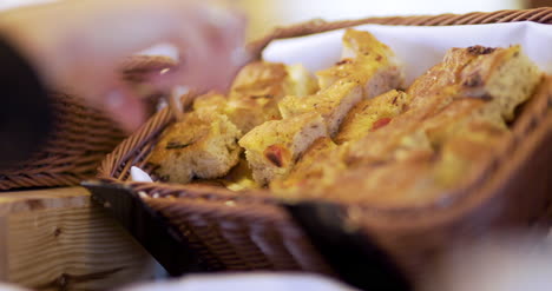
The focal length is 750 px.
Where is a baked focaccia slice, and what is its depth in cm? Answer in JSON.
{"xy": [478, 79], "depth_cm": 53.0}
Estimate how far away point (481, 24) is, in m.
0.646
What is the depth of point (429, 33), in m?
0.669
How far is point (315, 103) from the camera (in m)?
0.643
